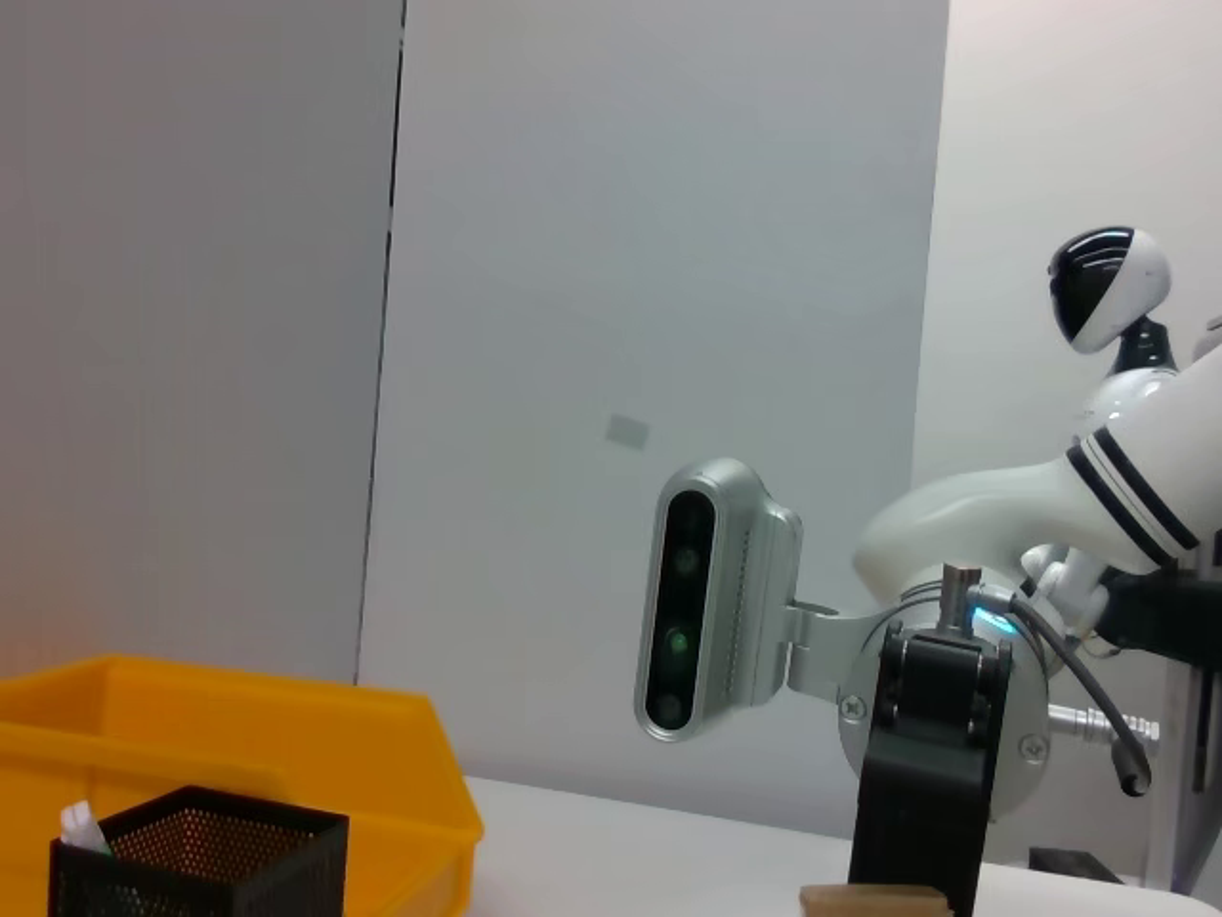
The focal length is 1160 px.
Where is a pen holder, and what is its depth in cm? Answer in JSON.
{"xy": [201, 860], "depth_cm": 44.0}
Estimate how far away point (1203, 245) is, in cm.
248.6
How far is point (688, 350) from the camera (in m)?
0.84
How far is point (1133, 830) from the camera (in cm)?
246.2
